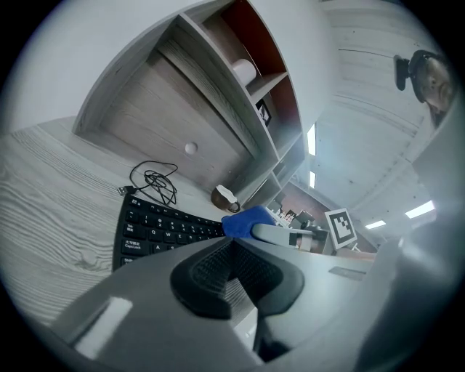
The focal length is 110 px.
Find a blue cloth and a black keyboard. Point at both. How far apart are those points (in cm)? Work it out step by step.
Blue cloth: at (237, 225), depth ≈ 19.7 cm
Black keyboard: at (149, 227), depth ≈ 11.1 cm
Offset in the image plane ≈ 11.5 cm
Depth offset = 19.7 - 11.1 = 8.6 cm
Straight-line distance = √(offset in the image plane² + depth offset²) = √(11.5² + 8.6²) = 14.4 cm
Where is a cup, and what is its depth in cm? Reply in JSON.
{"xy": [223, 199], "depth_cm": 40.7}
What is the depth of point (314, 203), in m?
4.386
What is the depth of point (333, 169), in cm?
255.4
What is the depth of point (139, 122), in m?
0.250
